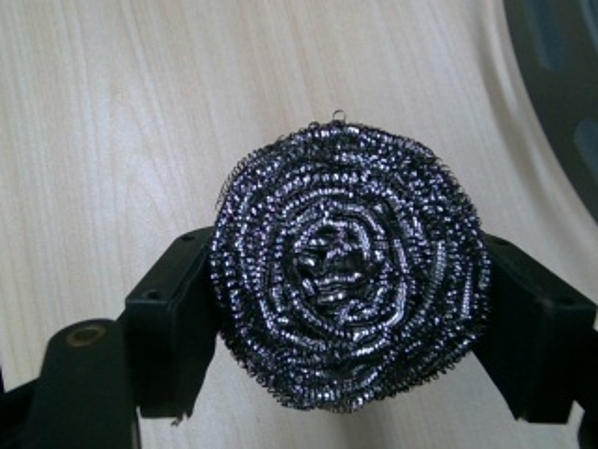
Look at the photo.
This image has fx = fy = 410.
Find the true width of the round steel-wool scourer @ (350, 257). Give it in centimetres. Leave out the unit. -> 4.5
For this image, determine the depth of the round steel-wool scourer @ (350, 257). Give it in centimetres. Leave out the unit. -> 6.3
